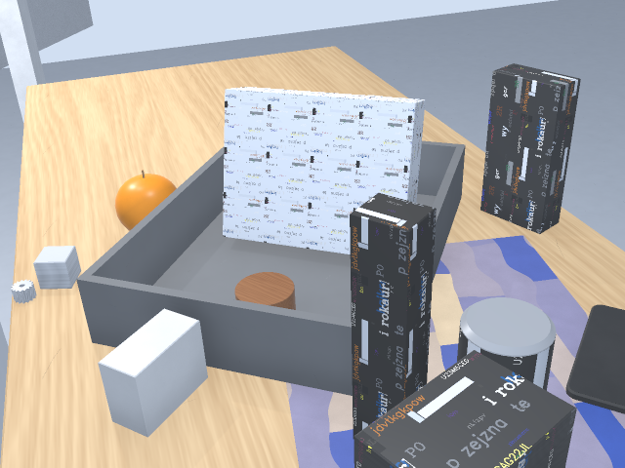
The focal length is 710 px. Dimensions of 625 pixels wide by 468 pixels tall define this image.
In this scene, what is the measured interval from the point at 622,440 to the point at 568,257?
0.901 ft

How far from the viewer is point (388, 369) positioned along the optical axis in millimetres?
510

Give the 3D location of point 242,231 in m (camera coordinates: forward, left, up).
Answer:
(0.818, 0.081, 0.003)

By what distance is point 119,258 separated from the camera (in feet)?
2.308

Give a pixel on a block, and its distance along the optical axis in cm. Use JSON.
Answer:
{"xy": [57, 267], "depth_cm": 76.5}

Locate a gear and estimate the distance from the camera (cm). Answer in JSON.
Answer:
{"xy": [23, 292], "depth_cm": 75.3}

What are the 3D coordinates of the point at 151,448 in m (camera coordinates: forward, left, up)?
(0.573, 0.130, -0.174)

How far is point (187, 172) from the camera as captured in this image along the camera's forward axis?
1035 millimetres

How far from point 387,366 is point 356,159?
30.1 cm

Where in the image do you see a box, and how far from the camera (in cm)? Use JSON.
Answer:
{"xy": [313, 162], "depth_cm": 77.0}

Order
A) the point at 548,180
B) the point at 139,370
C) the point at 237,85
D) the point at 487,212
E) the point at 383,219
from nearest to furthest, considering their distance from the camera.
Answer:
the point at 383,219, the point at 139,370, the point at 548,180, the point at 487,212, the point at 237,85

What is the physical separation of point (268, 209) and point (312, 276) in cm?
9.3

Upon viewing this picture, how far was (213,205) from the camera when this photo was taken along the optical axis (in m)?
0.890

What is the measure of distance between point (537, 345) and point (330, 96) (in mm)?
383

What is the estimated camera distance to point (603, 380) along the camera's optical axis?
1.992 feet

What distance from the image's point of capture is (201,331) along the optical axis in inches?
25.05

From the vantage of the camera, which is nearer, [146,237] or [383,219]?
[383,219]

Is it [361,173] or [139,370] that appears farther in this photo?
[361,173]

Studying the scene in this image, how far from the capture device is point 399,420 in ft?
1.188

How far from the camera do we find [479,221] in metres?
0.873
